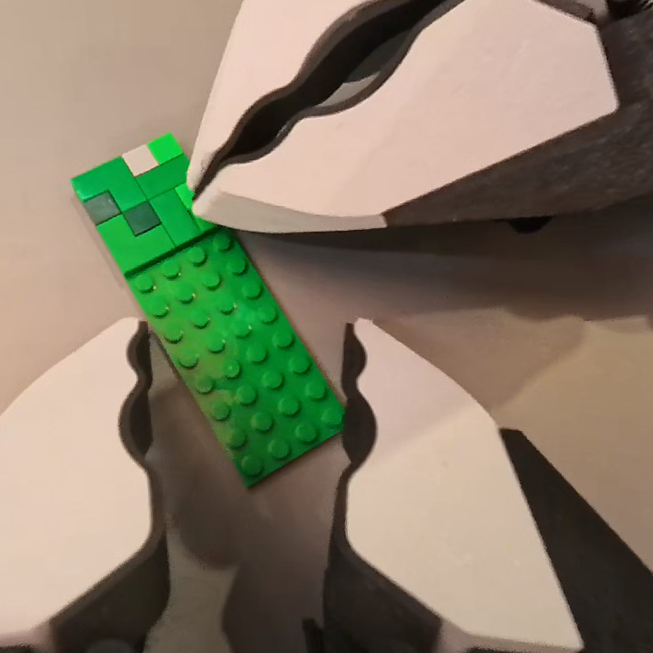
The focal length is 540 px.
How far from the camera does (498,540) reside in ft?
0.248

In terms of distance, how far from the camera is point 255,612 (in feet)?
0.414

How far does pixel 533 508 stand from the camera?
8.2 centimetres

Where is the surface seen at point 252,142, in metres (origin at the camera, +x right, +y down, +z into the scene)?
(-0.019, -0.043, 0.130)

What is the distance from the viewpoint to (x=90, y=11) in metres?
0.168

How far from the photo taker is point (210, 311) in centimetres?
14.4

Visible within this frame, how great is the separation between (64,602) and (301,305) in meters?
0.105

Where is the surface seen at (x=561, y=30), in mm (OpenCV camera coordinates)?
(35, -45, 94)

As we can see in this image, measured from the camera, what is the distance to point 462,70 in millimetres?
100

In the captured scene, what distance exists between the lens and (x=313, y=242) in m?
0.159

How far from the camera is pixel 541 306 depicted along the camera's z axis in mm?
167

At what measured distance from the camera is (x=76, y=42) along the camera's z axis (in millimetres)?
164

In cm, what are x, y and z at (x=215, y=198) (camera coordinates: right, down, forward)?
(-2.8, -3.1, 13.1)
